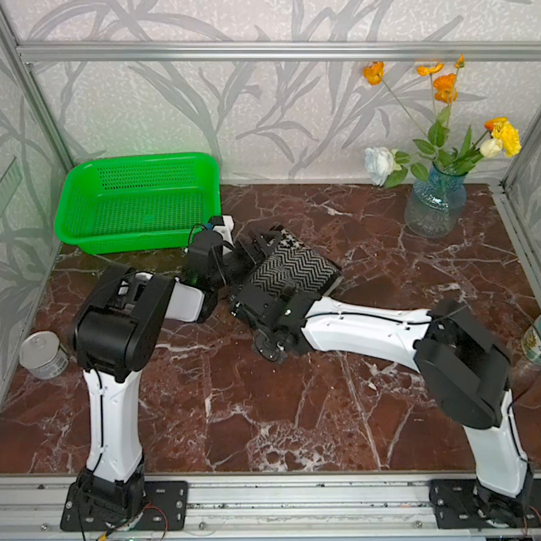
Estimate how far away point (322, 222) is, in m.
1.159
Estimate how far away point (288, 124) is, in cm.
113.7
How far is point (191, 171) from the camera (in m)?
1.193
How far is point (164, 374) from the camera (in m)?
0.899
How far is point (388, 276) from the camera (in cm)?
104.9
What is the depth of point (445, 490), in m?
0.758
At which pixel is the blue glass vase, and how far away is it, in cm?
(434, 204), 103.2 cm
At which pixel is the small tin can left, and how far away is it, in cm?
(35, 355), 86.7 cm
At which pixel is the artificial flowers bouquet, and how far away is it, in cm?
(450, 148), 97.9 cm
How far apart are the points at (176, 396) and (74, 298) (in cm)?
33.3
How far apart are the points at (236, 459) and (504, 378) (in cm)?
49.5
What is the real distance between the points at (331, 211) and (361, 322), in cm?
61.3
